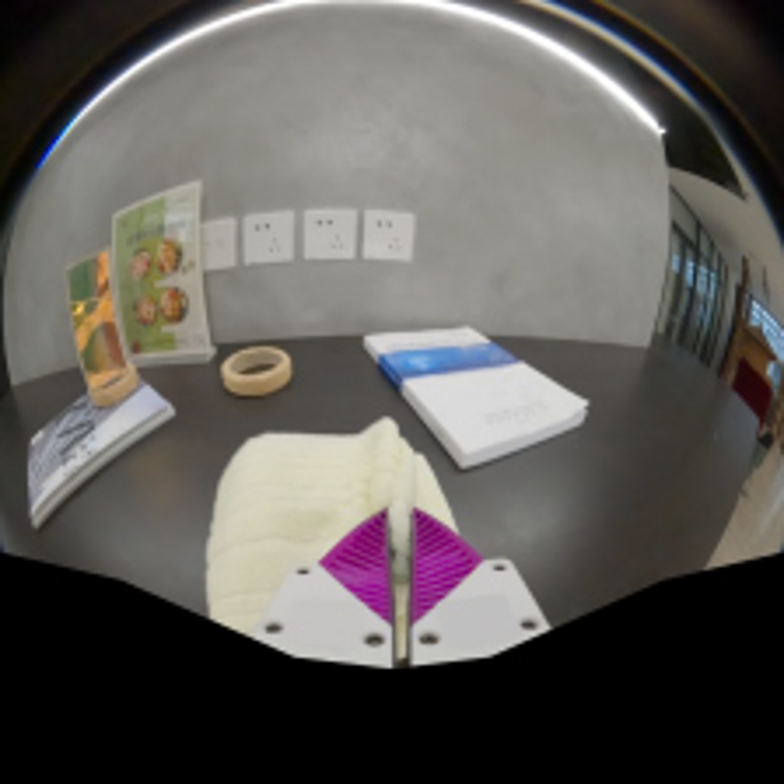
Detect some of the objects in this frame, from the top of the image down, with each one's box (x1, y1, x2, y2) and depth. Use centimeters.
- white wall socket: [242, 210, 294, 266], 43.5 cm
- white wall socket: [304, 210, 357, 259], 45.4 cm
- white wall socket: [364, 210, 416, 262], 48.0 cm
- white wall socket: [200, 217, 238, 273], 41.6 cm
- white paper stack: [364, 329, 588, 469], 33.2 cm
- beige tape roll: [220, 346, 294, 396], 38.9 cm

